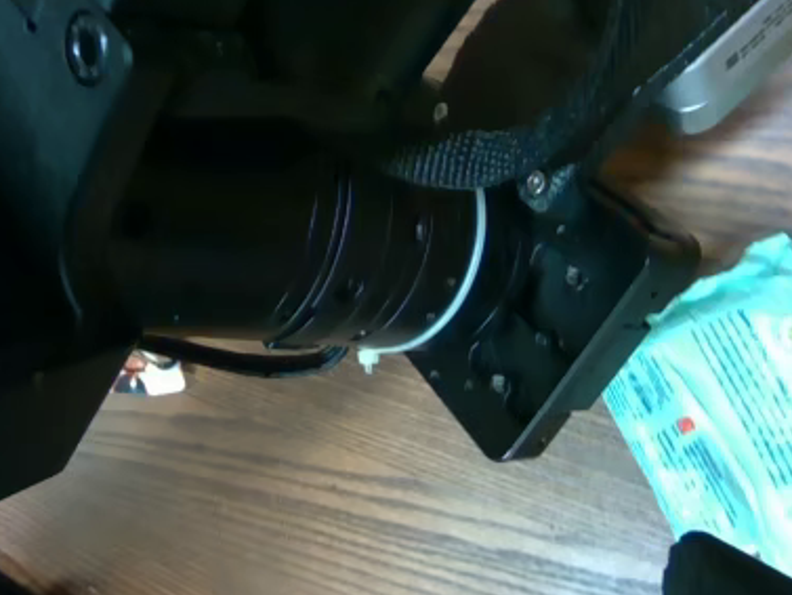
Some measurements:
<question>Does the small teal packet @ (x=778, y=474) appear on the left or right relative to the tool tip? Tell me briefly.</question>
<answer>Measured against the claw, the small teal packet @ (x=778, y=474) lies right.</answer>
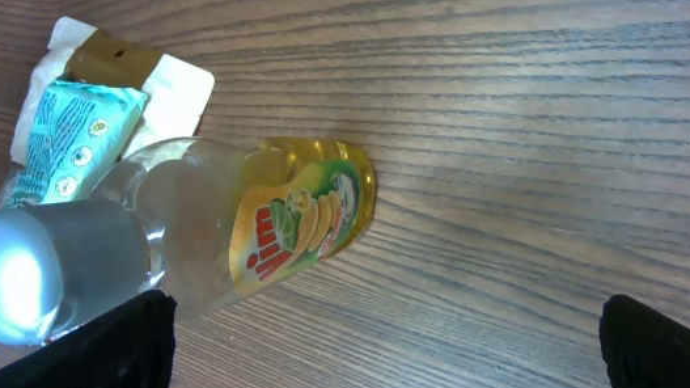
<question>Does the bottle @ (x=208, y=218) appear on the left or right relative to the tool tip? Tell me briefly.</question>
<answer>Measured against the claw, the bottle @ (x=208, y=218) lies left.</answer>
